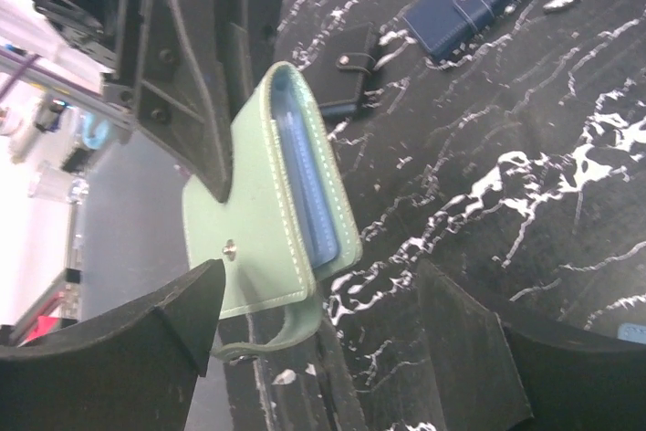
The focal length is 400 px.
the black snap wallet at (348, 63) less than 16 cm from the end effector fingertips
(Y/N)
N
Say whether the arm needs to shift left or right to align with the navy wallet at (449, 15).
right
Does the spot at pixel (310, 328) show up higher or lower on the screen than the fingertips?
lower
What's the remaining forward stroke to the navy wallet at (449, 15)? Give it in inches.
11.7
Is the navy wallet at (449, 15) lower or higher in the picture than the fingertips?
higher
